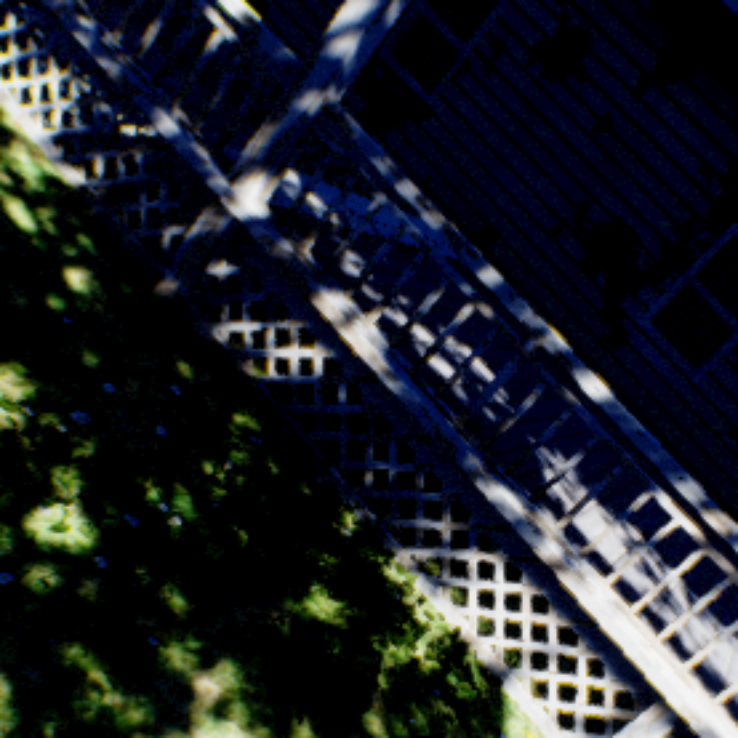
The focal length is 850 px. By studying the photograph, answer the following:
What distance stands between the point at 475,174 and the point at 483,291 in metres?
1.79

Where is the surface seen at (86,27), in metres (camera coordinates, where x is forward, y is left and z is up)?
(7.67, 2.11, 2.60)

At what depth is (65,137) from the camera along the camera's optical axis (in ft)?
28.4

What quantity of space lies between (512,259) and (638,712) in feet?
22.3

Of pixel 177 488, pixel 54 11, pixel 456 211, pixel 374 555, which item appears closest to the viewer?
pixel 177 488

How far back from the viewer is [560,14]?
1088 cm

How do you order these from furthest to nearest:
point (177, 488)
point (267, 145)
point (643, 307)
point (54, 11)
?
point (643, 307) → point (54, 11) → point (267, 145) → point (177, 488)

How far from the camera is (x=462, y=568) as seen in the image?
23.0 ft

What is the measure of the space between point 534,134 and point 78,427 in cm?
757

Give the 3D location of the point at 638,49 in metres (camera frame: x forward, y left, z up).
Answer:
(10.38, -3.25, 3.73)

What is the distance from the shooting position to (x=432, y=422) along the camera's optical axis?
20.0 feet

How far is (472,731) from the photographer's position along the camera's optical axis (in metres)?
5.37

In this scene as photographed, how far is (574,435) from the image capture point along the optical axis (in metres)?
8.44

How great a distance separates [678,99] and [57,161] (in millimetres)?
6699

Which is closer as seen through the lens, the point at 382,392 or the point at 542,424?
the point at 382,392

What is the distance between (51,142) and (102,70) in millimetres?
799

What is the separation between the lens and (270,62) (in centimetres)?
1311

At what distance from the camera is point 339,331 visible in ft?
21.3

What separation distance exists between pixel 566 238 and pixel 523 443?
4.40 metres

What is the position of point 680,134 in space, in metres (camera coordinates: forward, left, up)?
(10.11, -3.73, 2.73)

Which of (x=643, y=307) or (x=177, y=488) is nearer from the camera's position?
(x=177, y=488)

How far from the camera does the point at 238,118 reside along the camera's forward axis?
7.12 m

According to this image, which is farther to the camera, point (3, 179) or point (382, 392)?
point (3, 179)
